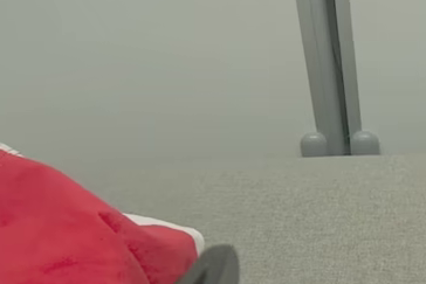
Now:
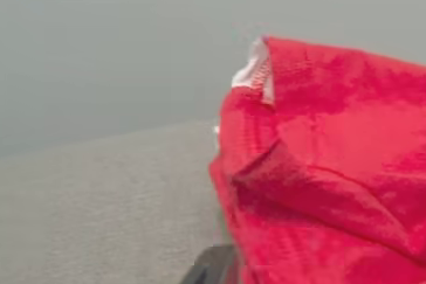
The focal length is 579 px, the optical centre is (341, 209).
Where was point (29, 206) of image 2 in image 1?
out of view
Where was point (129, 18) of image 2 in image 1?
out of view
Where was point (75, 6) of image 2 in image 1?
out of view
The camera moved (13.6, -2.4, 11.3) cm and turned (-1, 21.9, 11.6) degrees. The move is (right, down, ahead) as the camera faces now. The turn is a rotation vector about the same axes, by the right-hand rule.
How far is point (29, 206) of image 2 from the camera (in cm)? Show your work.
Match in image 1: out of view, so can't triangulate
Depth ≈ 29.7 cm
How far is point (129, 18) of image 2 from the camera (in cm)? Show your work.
Match in image 1: out of view, so can't triangulate
Depth ≈ 61.7 cm
